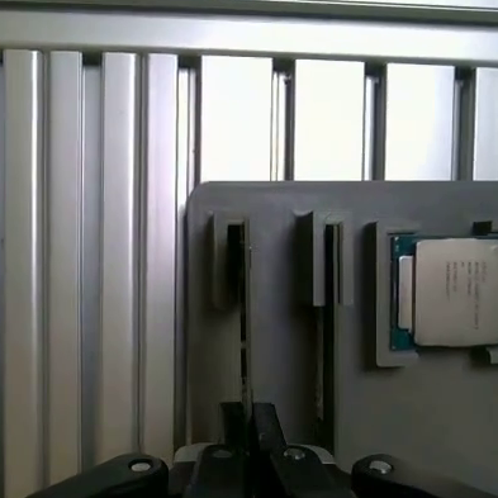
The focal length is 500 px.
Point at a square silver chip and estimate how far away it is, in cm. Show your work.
Position in the image: (460, 273)
Edges: (459, 238), (459, 346)
Apparent size = 346 − 238 = 108 px
Real size ≈ 4.2 cm
Distance from the camera = focal length × real size / apparent size = 500 × 4.2 / 108 = 19.4 cm
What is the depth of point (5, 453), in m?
0.206
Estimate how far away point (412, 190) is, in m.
0.206
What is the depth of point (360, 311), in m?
0.203
